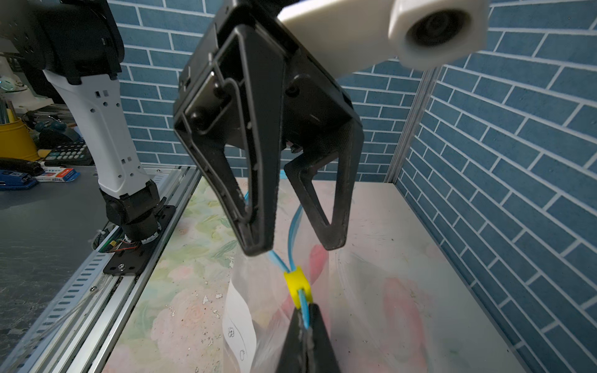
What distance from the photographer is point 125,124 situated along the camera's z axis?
0.344 metres

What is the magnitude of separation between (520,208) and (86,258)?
90.5 centimetres

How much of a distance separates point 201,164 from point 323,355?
0.089m

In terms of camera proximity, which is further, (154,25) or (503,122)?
(154,25)

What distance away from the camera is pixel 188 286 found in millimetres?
429

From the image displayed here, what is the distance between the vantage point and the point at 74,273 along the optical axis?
42.6 centimetres

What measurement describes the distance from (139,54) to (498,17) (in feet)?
2.855

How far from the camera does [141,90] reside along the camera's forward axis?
0.603 meters

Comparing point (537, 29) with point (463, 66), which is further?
point (463, 66)

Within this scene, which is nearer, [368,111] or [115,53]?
[115,53]

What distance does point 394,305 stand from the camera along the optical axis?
17.52 inches

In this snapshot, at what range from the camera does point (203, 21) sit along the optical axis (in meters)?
0.530

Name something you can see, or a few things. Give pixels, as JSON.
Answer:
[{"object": "raised blue zipper", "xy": [278, 260]}, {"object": "yellow slider", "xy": [298, 283]}]

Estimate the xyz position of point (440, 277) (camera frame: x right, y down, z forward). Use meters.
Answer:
(0.331, 0.187, 0.512)

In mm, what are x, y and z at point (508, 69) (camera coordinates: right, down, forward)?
(433, -251, 446)

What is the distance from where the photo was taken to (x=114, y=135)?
0.333 metres

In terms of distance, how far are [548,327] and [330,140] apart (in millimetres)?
544

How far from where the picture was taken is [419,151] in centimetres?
71.2
